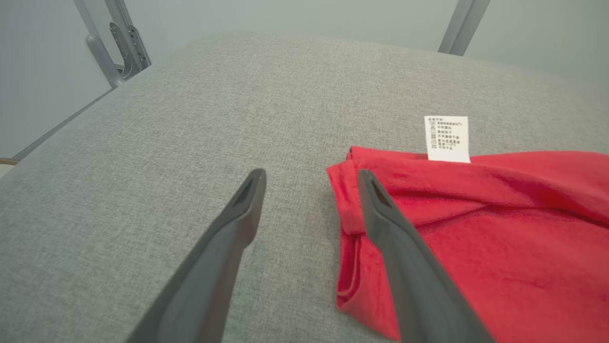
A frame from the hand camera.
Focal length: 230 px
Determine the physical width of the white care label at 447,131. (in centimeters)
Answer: about 2.5 cm
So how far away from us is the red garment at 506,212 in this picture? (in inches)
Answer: about 5.5 in
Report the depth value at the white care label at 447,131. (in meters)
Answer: about 0.142 m
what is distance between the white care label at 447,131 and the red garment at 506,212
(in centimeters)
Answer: about 6.3 cm
